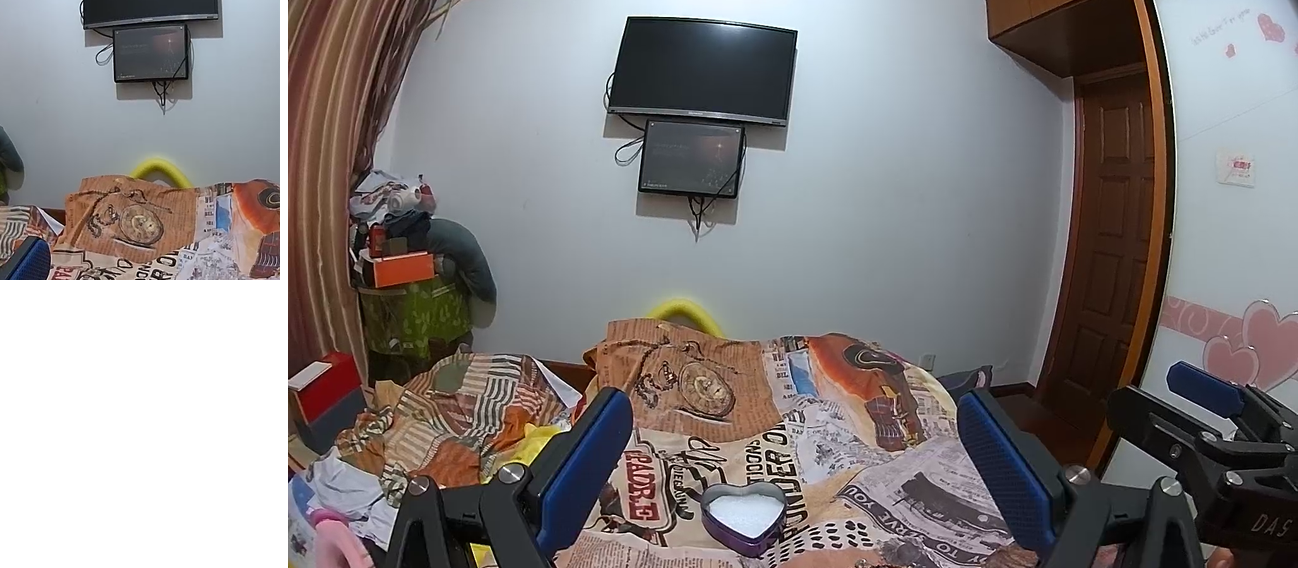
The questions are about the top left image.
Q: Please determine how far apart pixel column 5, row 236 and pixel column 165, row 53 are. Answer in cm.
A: Looks like 113.4 centimeters.
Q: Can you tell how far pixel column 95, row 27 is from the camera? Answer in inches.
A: 62.3 inches, roughly.
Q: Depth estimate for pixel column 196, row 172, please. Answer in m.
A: I'd say 1.656 meters.
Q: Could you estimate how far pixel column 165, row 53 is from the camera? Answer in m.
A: 1.504 meters from the camera.
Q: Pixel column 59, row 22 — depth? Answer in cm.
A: Pixel column 59, row 22 sits about 168.8 centimeters away.
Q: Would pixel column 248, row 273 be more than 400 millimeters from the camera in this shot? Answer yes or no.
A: yes
